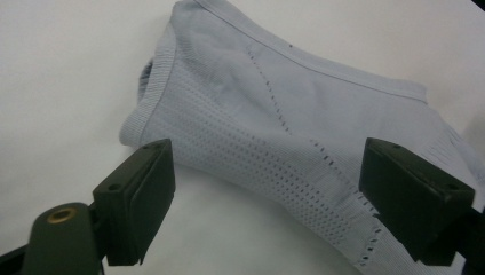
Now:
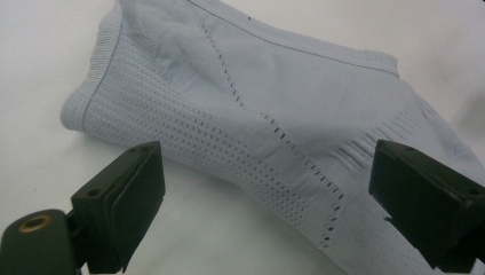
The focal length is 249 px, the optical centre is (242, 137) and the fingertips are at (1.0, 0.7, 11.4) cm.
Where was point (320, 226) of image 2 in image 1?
[360, 246]
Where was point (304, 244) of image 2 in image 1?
[334, 259]
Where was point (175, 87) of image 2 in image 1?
[227, 111]
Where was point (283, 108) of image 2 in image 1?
[326, 134]
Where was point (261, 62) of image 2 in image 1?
[303, 89]
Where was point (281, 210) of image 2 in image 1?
[322, 228]
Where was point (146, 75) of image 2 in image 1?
[201, 98]
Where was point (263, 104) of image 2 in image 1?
[308, 130]
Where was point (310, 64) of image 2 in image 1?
[348, 91]
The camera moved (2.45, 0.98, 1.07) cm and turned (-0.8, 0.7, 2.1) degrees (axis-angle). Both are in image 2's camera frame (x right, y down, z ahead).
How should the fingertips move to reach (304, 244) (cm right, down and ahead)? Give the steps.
Match in image 1: (334, 259)
Lens distortion: small
Without the rotation = (334, 259) rotated by (0.8, -0.7, -2.1) degrees = (334, 251)
Parallax in x = 334 − 304 = 30 px
Pixels from centre = 334 − 242 = 92 px
Depth = (focal length × move right − pixels from centre × move ahead) / parallax = (249 × 2.45 − 92 × 1.07) / 30 = (610.05 − 98.44) / 30 = 511.61 / 30 = 17.1 cm
Right of the camera = (x − centre x) × depth / focal length = (304 − 242) × 17.1 / 249 = 4.3 cm
Down from the camera = (y − centre y) × depth / focal length = (244 − 137) × 17.1 / 249 = 7.3 cm
Offset = (right, down, depth) − fingertips = (4.3, 7.3, 17.1) − (1.0, 0.7, 11.4) = (3.3, 6.6, 5.7) cm
Between the fingers? no
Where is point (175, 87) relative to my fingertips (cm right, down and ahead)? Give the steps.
Match in image 1: (227, 111)
Lens distortion: small
Without the rotation = (227, 111) rotated by (0.8, -0.7, -2.1) degrees = (223, 108)
Parallax in x = 223 − 175 = 48 px
Pixels from centre = 223 − 242 = -19 px
Depth = (focal length × move right − pixels from centre × move ahead) / parallax = (249 × 2.45 − (-19) × 1.07) / 48 = (610.05 − (-20.33)) / 48 = 630.38 / 48 = 13.1 cm
Right of the camera = (x − centre x) × depth / focal length = (175 − 242) × 13.1 / 249 = -3.5 cm
Down from the camera = (y − centre y) × depth / focal length = (87 − 137) × 13.1 / 249 = -2.6 cm
Offset = (right, down, depth) − fingertips = (-3.5, -2.6, 13.1) − (1.0, 0.7, 11.4) = (-4.5, -3.3, 1.7) cm
Between the fingers? no
